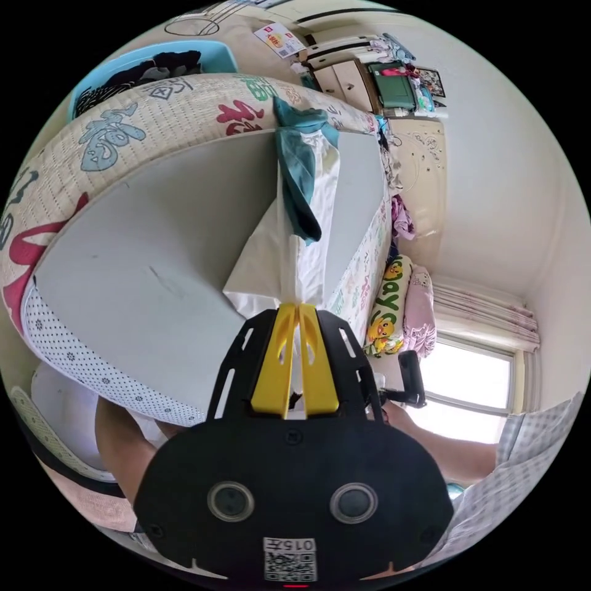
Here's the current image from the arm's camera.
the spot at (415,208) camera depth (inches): 61
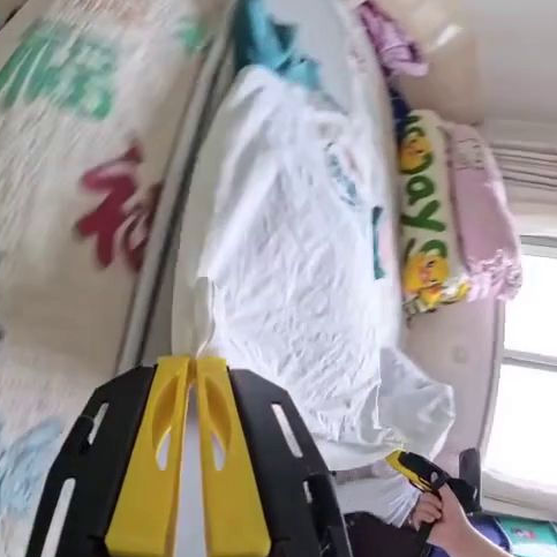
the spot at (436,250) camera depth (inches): 55
